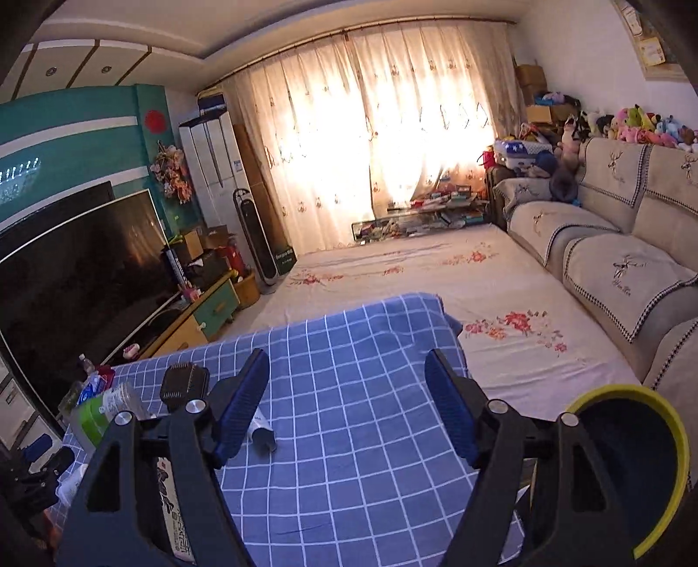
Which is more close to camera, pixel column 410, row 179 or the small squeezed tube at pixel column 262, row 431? The small squeezed tube at pixel column 262, row 431.
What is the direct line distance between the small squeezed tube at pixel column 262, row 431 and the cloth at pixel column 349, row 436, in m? About 0.08 m.
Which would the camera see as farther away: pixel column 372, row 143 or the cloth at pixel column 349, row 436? Pixel column 372, row 143.
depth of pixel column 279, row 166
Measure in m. About 2.43 m.
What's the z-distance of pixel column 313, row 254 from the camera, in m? About 2.50 m.
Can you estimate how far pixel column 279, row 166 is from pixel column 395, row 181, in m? About 1.15 m.
